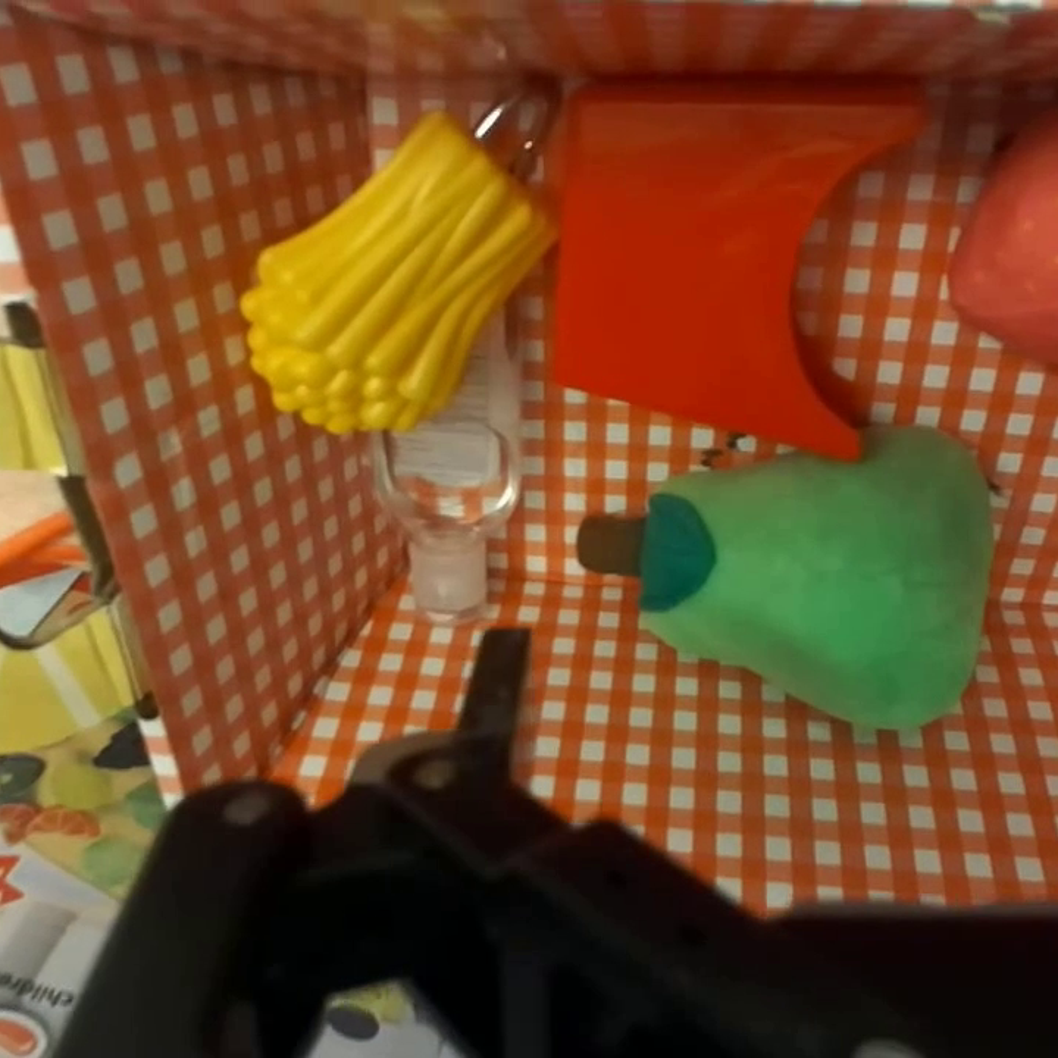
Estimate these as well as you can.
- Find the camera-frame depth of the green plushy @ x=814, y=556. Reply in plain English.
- Estimated at 22.6 centimeters.
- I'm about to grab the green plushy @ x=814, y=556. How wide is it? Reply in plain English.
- 7.8 centimeters wide.
